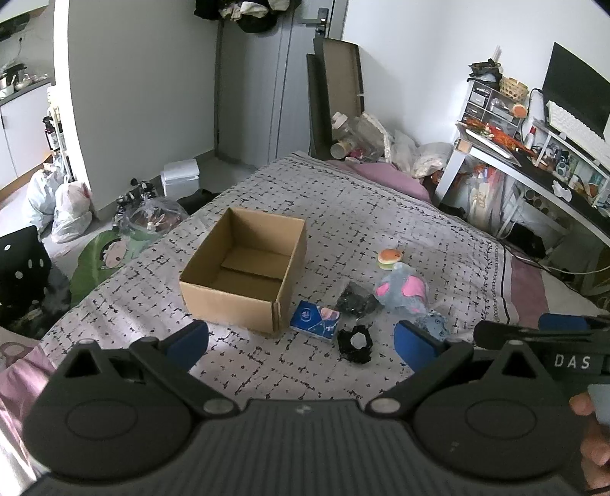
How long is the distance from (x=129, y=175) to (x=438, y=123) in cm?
148.0

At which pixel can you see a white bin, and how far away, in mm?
[179, 179], 1302 mm

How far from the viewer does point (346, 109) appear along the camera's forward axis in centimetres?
102.3

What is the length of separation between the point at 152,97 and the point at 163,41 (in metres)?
0.30

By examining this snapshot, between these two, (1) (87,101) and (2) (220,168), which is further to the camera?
(2) (220,168)

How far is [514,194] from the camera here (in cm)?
91.7

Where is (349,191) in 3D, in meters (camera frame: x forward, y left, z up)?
(0.741, -0.119, 0.149)

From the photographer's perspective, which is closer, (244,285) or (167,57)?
(244,285)

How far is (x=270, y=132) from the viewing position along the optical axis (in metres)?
1.48

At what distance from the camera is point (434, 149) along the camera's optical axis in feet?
2.99

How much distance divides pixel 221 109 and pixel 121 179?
73.5 cm

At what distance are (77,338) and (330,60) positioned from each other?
41.73 inches

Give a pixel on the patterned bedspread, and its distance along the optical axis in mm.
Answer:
(382, 214), 690 mm

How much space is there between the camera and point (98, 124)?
3.085 ft

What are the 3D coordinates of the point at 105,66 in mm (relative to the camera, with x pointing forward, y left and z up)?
(804, 853, 792)

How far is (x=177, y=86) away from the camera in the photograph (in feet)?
4.00

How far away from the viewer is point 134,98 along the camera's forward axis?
1.04 metres

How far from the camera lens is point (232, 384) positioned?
348 millimetres

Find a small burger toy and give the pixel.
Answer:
[390,258]

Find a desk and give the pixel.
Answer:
[543, 180]

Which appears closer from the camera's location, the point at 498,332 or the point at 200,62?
the point at 498,332

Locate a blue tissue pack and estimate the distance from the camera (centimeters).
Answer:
(316,319), 41.9 centimeters
